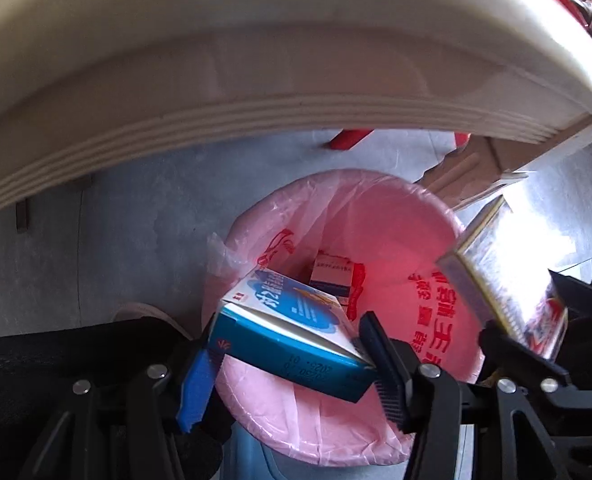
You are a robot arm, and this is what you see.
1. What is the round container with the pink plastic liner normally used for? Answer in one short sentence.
It is normally used for collecting rubbish.
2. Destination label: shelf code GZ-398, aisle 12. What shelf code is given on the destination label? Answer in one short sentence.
The shelf code is GZ-398.
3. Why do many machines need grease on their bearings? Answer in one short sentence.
Grease reduces friction and wear between the moving parts.
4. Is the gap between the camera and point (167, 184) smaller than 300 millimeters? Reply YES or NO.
NO
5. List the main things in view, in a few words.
Table edge, lined bin, boxes, grippers, grey floor
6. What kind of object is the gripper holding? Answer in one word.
Box
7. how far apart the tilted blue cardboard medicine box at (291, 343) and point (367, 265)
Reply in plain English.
Somewhere around 350 millimeters.
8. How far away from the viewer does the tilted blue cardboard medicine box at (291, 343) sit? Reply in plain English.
Roughly 84 millimeters.
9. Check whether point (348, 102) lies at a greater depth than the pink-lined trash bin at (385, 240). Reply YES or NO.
NO
